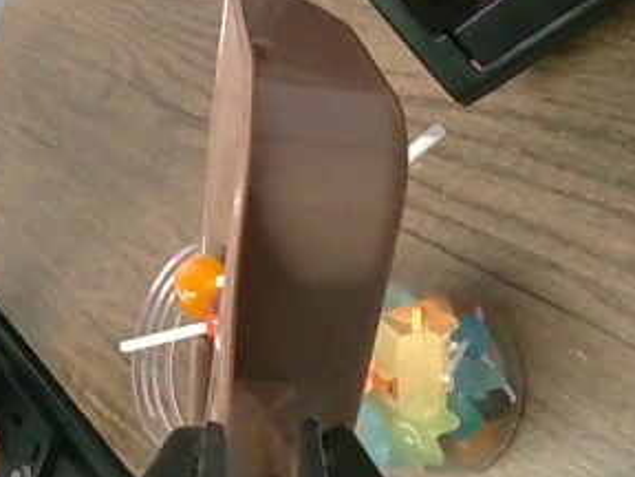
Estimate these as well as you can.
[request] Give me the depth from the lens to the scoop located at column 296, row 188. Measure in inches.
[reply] Around 4.2 inches.
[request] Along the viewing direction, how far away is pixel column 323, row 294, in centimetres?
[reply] That's 11.1 centimetres.
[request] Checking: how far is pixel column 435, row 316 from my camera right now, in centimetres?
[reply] Roughly 28.9 centimetres.
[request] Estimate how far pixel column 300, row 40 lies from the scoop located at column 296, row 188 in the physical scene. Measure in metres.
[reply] roughly 0.029 metres
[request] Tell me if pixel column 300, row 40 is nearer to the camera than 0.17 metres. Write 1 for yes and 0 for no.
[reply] 1
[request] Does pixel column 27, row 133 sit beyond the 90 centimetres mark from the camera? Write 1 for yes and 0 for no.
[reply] 0
